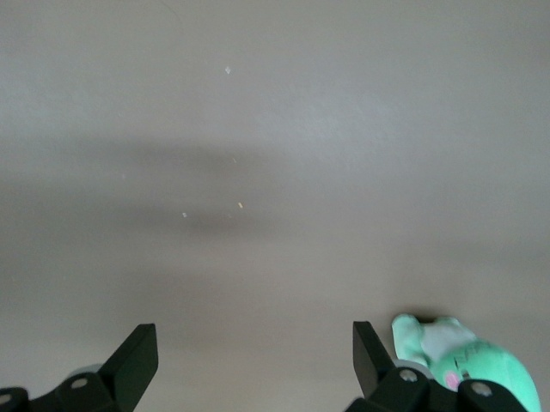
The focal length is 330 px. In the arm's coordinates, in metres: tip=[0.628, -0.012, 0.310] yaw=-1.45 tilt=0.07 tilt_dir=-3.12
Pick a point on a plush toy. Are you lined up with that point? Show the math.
Plush toy: pixel (467, 360)
Going straight down, the gripper lands at: (268, 208)
Offset right in the picture ≈ 0.221 m
Offset up in the picture ≈ -0.149 m
Picture right, in the arm's axes = (cos(yaw), sin(yaw)) = (cos(-1.45), sin(-1.45)) = (0.121, -0.993)
Picture up, in the arm's axes = (-sin(yaw), cos(yaw)) = (0.993, 0.121)
Move = offset right × picture right + offset up × picture up = 0.221 × (0.121, -0.993) + (-0.149) × (0.993, 0.121) = (-0.121, -0.237) m
Goal = tip + move = (0.628, -0.012) + (-0.121, -0.237) = (0.507, -0.249) m
Distance to move = √((-0.121)² + (-0.237)²) = 0.266 m
Lined up (within 0.02 m)? 0.266 ≥ 0.02, so no
